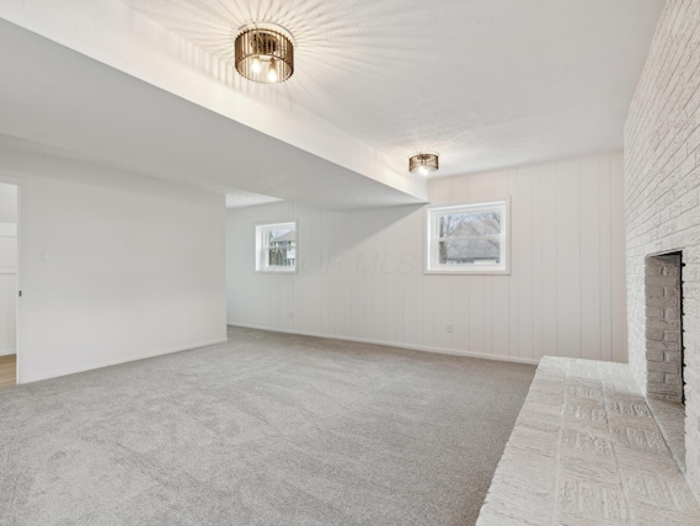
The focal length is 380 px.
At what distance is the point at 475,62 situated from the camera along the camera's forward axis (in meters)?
2.35

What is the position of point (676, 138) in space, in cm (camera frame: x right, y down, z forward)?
(143, -55, 171)

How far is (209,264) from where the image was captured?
5.74m

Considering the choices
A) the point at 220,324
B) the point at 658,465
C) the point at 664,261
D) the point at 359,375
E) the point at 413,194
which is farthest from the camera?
the point at 220,324

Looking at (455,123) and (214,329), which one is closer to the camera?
(455,123)

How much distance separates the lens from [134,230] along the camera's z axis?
477 centimetres

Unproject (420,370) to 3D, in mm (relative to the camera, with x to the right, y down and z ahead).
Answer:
(810, 1247, 4406)

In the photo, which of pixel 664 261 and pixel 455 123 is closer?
pixel 664 261

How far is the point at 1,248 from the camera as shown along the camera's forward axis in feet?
15.9

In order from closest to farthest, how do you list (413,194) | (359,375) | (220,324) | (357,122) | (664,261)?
1. (664,261)
2. (357,122)
3. (359,375)
4. (413,194)
5. (220,324)

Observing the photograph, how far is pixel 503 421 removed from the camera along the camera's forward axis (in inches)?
115

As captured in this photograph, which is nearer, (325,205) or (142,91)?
(142,91)

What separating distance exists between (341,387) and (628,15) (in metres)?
3.39

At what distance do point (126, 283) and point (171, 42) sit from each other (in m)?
3.59

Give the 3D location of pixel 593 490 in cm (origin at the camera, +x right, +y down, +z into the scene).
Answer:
(99, 93, 158)

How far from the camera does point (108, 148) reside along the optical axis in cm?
297

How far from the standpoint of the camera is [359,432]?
8.84 feet

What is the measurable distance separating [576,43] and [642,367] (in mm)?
2170

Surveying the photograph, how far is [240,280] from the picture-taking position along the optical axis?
7.61m

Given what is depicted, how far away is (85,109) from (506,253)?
15.0 feet

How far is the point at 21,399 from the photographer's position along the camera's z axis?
321 cm

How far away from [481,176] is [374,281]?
2.17 m

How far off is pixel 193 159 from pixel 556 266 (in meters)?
4.18
